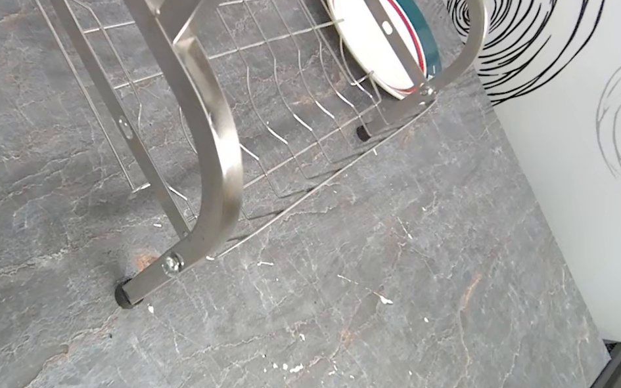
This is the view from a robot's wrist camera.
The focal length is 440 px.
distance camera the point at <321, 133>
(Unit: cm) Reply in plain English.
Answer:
From the lens, the point at <321, 133> is about 44.1 cm away.
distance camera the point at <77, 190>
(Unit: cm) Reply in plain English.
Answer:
From the lens, the point at <77, 190> is about 25.2 cm away.
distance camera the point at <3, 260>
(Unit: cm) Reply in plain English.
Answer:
From the lens, the point at <3, 260> is about 21.0 cm away.
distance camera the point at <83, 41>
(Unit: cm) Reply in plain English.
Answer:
From the lens, the point at <83, 41> is about 19.8 cm away.
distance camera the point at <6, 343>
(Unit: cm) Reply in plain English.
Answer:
From the lens, the point at <6, 343> is about 19.9 cm away.
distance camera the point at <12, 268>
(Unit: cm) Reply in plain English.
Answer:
From the lens, the point at <12, 268> is about 21.2 cm away.
